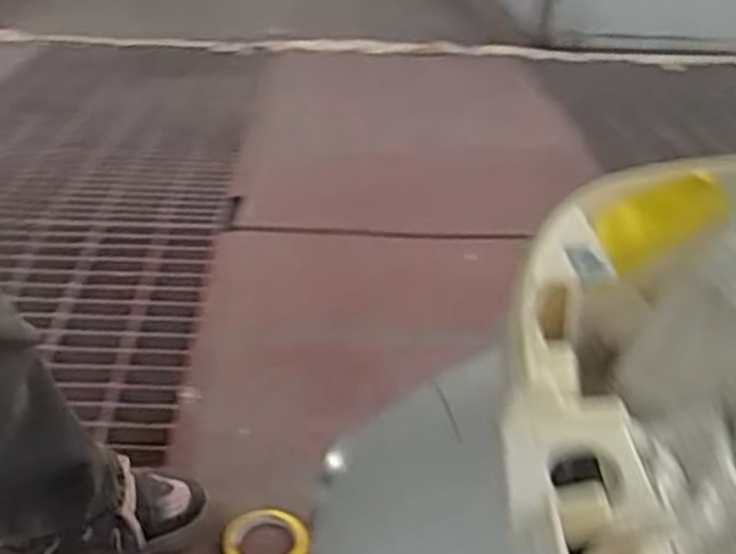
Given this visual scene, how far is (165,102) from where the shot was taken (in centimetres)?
239.3

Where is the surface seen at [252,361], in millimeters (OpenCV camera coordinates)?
(-172, 126, 1350)

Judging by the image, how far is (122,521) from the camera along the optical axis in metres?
0.98

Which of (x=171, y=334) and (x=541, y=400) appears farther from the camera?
(x=171, y=334)

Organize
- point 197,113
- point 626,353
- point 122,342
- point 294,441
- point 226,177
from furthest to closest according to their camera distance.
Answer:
point 197,113 > point 226,177 > point 122,342 > point 294,441 > point 626,353

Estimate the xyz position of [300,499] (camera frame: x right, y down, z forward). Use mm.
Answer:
(-83, 273, 1102)

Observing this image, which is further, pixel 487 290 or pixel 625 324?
pixel 487 290

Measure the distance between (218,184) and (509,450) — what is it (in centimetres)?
162.1

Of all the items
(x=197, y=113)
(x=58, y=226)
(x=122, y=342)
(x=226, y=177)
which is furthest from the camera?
(x=197, y=113)

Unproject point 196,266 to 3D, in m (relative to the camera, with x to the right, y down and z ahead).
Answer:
(-0.286, -0.017, 1.522)

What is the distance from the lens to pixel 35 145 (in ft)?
7.15

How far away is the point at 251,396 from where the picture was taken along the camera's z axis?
1.28 meters

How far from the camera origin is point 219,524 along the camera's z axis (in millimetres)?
1065

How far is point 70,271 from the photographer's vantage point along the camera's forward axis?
1.50 meters

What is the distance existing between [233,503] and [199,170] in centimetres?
94.9

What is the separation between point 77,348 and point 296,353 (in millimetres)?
323

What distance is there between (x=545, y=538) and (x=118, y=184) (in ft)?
5.58

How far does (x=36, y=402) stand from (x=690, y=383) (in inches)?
28.11

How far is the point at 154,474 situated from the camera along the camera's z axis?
104.6 centimetres

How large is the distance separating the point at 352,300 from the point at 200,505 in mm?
536

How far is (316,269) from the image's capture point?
1.54 m

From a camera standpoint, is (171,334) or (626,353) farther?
(171,334)

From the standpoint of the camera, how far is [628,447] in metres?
0.26
